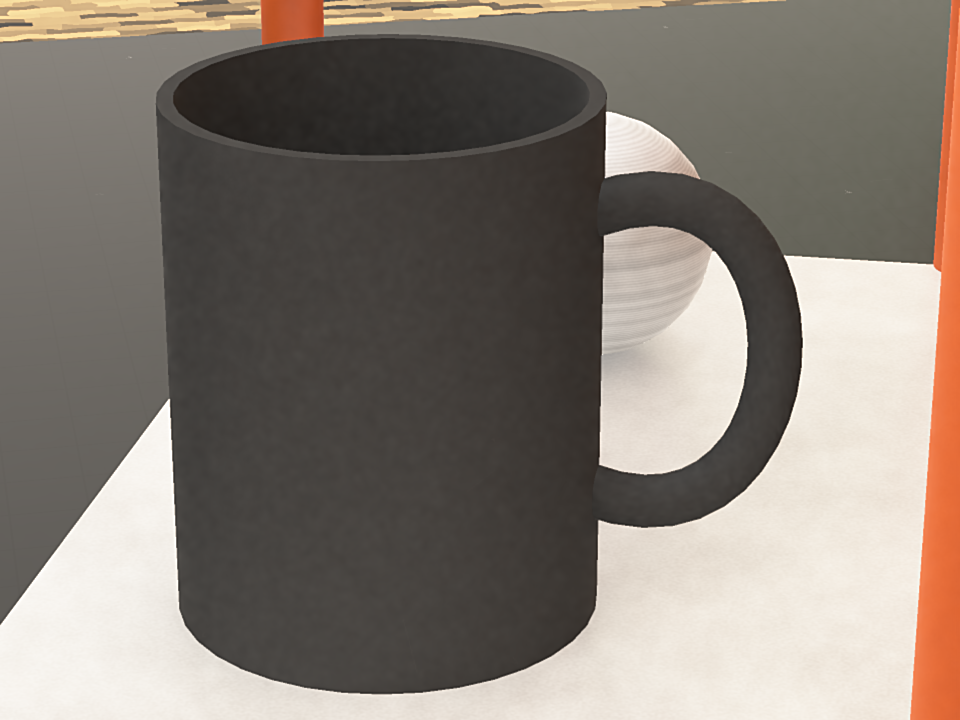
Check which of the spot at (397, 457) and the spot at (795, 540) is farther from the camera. The spot at (795, 540)
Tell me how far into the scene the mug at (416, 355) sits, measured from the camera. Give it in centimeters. 45 centimeters
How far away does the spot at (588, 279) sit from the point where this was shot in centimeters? 47 centimeters
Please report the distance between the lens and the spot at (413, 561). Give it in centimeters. 47 centimeters
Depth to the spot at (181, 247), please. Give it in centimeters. 46 centimeters
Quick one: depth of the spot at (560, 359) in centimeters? 47 centimeters
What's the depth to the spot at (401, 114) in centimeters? 51 centimeters
